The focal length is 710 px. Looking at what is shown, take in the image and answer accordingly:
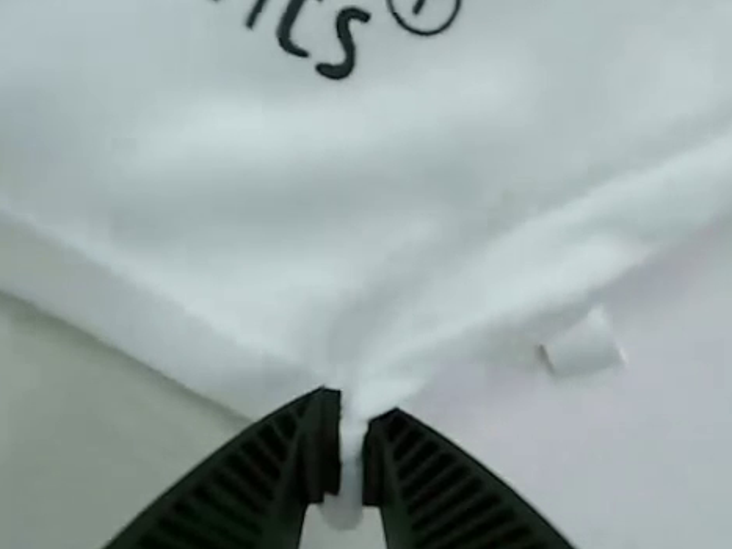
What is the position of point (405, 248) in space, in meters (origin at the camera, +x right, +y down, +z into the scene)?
(0.008, -0.005, 0.149)

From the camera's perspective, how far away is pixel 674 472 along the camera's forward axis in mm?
145

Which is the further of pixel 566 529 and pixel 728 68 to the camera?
pixel 566 529

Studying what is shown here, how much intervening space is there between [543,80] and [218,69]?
0.214 feet

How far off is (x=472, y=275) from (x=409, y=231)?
1.6cm

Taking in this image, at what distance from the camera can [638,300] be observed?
139 millimetres

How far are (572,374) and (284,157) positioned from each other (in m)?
0.075

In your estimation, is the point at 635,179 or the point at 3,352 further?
the point at 3,352

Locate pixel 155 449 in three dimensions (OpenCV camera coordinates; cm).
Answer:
(-5.2, 4.3, 17.5)

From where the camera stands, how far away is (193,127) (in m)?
0.151

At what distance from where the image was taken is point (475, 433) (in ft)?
0.506

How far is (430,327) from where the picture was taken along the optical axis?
0.146 m

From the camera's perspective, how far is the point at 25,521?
191 mm

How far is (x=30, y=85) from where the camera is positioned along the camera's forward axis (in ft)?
0.508

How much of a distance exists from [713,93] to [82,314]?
0.459ft

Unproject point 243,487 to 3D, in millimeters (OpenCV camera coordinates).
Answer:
(-18, 32, 105)

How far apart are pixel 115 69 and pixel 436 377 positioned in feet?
0.305

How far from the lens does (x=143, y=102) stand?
6.00 inches

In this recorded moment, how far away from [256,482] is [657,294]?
0.279ft

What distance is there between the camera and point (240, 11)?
0.476ft

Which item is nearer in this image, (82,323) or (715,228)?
(715,228)
